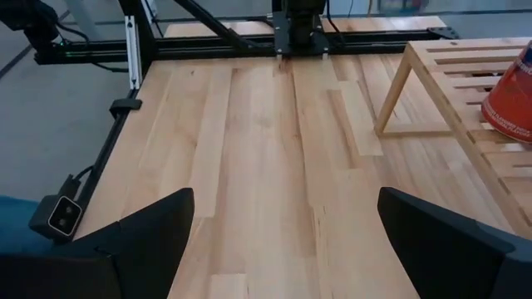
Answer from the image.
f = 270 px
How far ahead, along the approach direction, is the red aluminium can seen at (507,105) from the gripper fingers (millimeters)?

136 millimeters

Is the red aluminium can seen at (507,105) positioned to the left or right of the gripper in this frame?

Right

